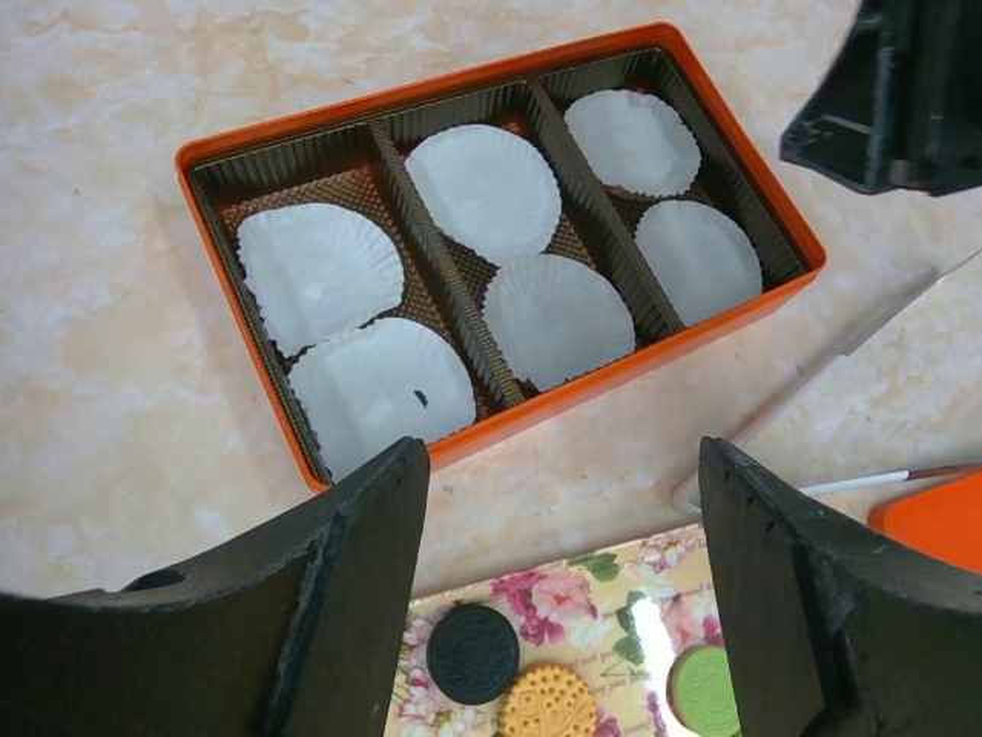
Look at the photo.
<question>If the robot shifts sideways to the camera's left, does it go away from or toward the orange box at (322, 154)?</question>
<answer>toward</answer>
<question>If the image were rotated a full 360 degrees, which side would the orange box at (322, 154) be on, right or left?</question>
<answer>left</answer>
